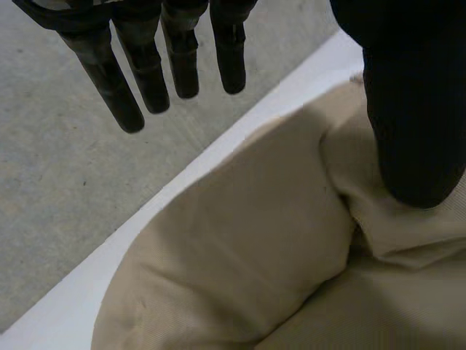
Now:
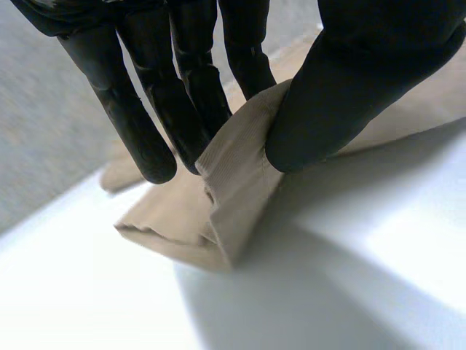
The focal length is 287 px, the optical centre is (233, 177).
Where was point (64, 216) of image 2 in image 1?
[85, 306]
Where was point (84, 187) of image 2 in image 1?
[105, 257]
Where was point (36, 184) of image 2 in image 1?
[44, 258]
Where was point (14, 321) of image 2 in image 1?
out of view
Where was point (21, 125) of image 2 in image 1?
[19, 188]
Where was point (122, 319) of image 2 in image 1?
out of view
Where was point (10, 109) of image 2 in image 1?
[4, 171]
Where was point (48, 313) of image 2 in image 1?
out of view
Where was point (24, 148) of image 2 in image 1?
[25, 216]
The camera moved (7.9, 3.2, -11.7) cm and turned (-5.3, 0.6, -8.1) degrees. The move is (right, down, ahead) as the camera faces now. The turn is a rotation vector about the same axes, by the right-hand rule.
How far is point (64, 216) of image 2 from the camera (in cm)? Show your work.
Same point in image 1: (85, 306)
Lens distortion: small
Without the rotation = (85, 306) rotated by (5.3, -0.6, 8.1) degrees = (72, 255)
Parallax in y = 255 - 216 = 39 px
Pixels from centre = 255 - 177 = 78 px
Depth = (focal length * move down - pixels from centre * move ahead) / parallax = (287 * 3.2 - 78 * (-11.7)) / 39 = (918.4 - (-912.6)) / 39 = 1831 / 39 = 46.9 cm
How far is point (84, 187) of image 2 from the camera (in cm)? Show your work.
Same point in image 1: (105, 257)
Lens distortion: small
Without the rotation = (105, 257) rotated by (5.3, -0.6, 8.1) degrees = (96, 211)
Parallax in y = 211 - 187 = 24 px
Pixels from centre = 211 - 177 = 34 px
Depth = (focal length * move down - pixels from centre * move ahead) / parallax = (287 * 3.2 - 34 * (-11.7)) / 24 = (918.4 - (-397.8)) / 24 = 1316.2 / 24 = 54.8 cm
